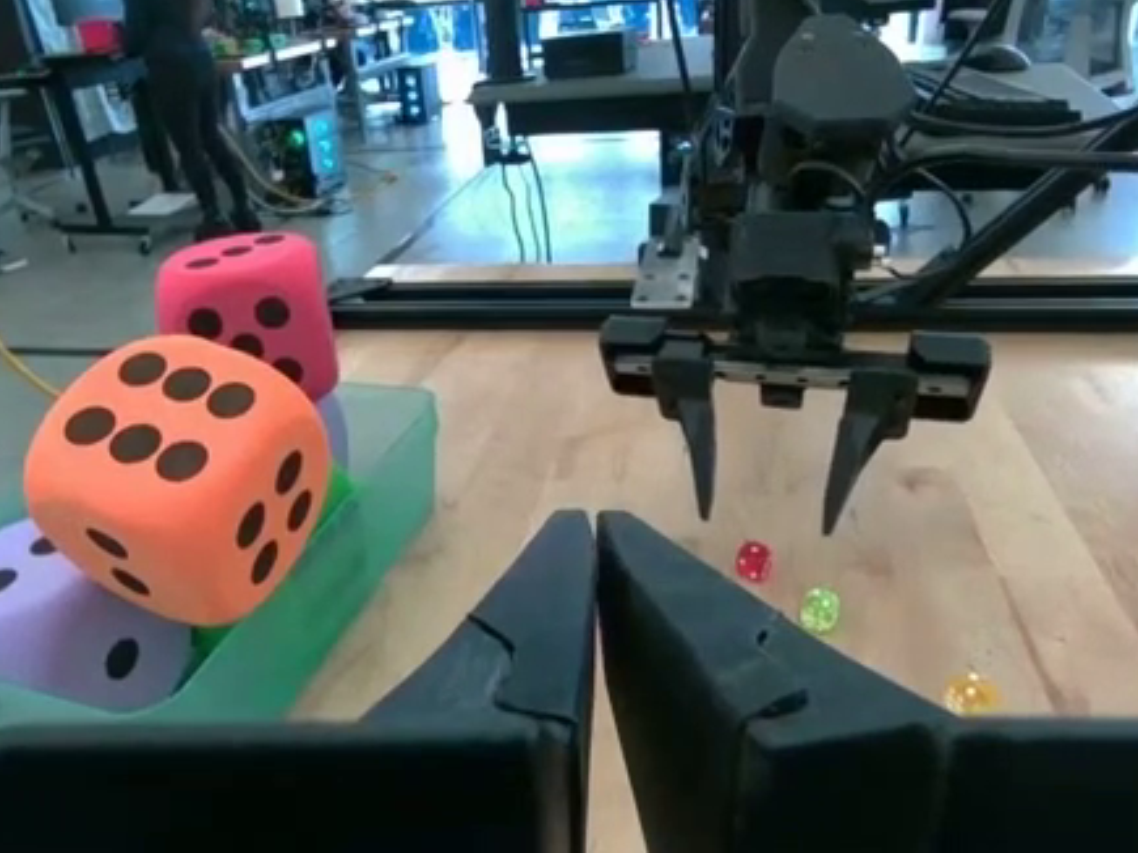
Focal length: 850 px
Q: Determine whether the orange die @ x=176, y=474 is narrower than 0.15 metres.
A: yes
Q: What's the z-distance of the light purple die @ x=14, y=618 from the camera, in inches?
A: around 12.6 inches
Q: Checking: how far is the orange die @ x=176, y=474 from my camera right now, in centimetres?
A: around 27.5 centimetres
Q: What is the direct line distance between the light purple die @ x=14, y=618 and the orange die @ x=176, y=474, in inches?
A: around 4.4 inches
